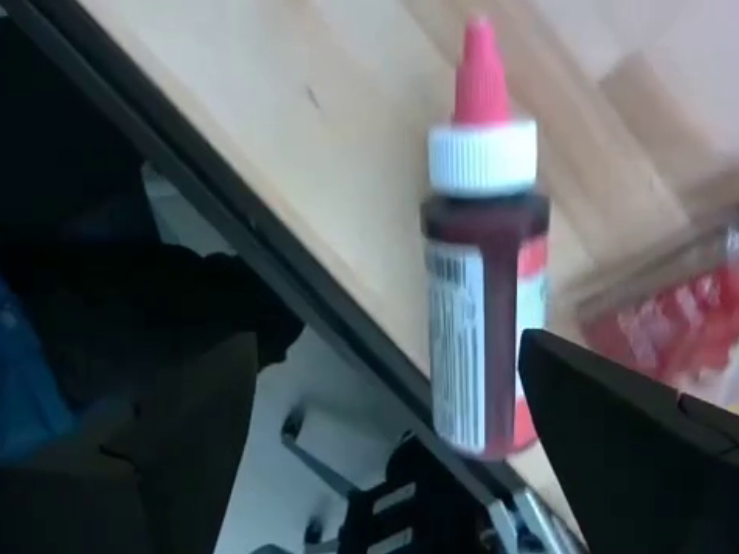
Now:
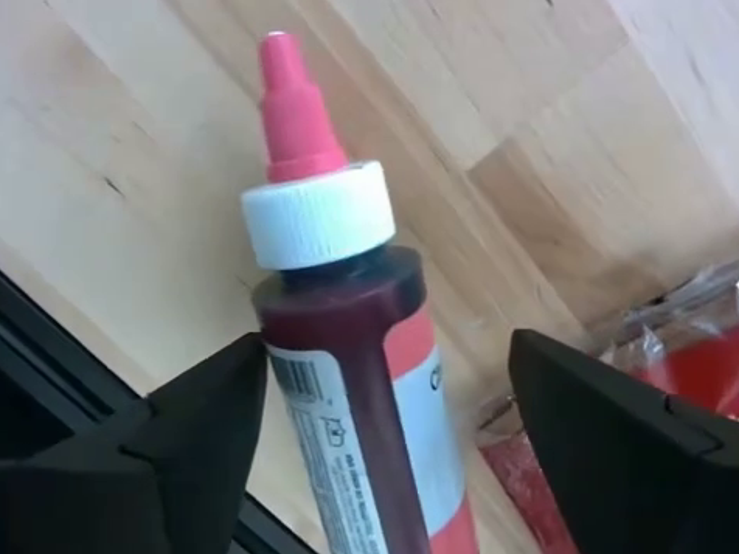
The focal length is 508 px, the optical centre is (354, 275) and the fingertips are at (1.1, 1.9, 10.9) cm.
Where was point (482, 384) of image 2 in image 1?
[589, 266]
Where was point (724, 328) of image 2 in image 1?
out of view
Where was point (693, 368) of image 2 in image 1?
out of view
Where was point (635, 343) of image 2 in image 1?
[719, 243]
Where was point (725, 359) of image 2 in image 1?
out of view
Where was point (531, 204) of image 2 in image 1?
[652, 110]
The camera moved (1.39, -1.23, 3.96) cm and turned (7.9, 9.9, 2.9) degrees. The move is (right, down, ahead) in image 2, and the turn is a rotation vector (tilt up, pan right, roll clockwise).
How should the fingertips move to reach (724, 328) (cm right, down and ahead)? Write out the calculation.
Match in image 1: out of view, so can't triangulate
Depth by eye ~ 11.4 cm
Right of the camera = (x - centre x) * depth / focal length = (724 - 354) * 11.4 / 508 = 8.3 cm
Down from the camera = (y - centre y) * depth / focal length = (328 - 275) * 11.4 / 508 = 1.2 cm
From the fingertips = (right, down, depth) - fingertips = (8.3, 1.2, 11.4) - (1.1, 1.9, 10.9) = (7.2, -0.7, 0.5) cm
Between the fingers? no
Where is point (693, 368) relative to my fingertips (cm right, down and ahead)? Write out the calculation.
Match in image 1: out of view, so can't triangulate
Depth by eye ~ 11.6 cm
Right of the camera = (x - centre x) * depth / focal length = (693 - 354) * 11.6 / 508 = 7.7 cm
Down from the camera = (y - centre y) * depth / focal length = (368 - 275) * 11.6 / 508 = 2.1 cm
From the fingertips = (right, down, depth) - fingertips = (7.7, 2.1, 11.6) - (1.1, 1.9, 10.9) = (6.6, 0.2, 0.7) cm
Between the fingers? no
